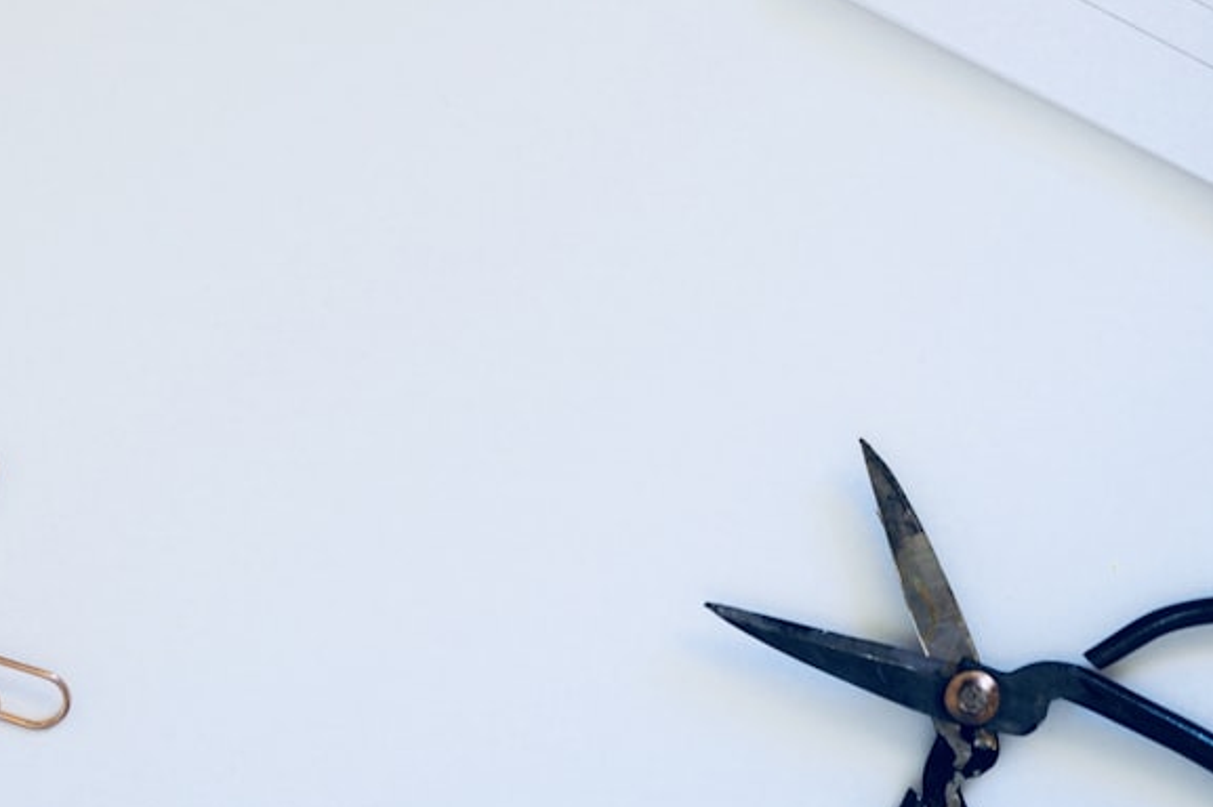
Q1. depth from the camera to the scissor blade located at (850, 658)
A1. I'd estimate 11.8 in.

